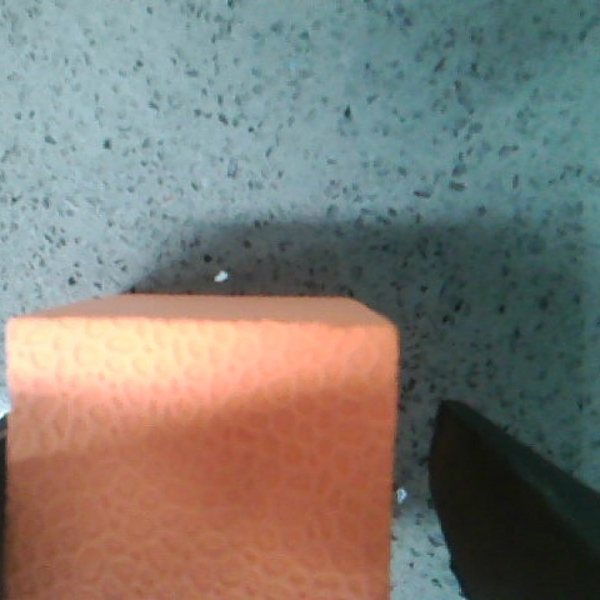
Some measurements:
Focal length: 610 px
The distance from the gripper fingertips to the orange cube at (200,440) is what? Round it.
3 centimetres
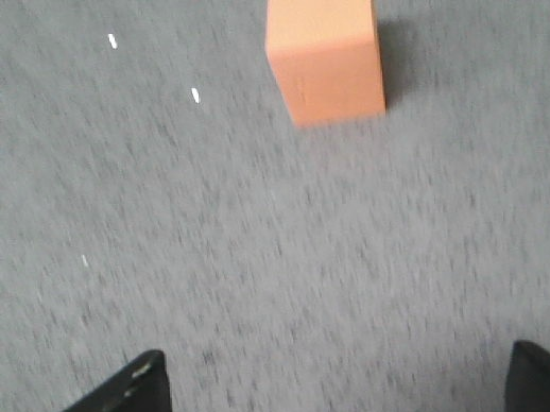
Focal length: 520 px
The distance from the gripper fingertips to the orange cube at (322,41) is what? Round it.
22 centimetres
